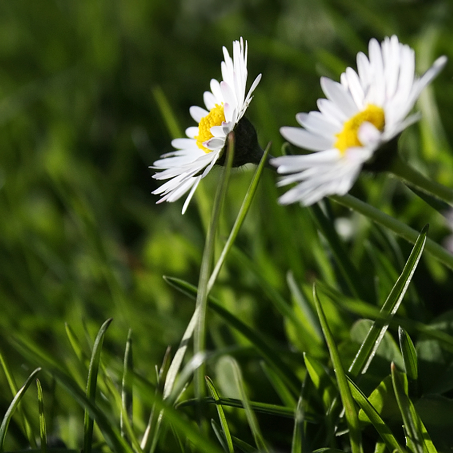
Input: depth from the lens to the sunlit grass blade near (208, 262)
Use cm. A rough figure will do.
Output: 9
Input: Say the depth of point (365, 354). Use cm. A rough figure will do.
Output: 10
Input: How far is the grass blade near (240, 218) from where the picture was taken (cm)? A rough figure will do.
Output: 10
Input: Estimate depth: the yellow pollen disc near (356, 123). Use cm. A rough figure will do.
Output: 9
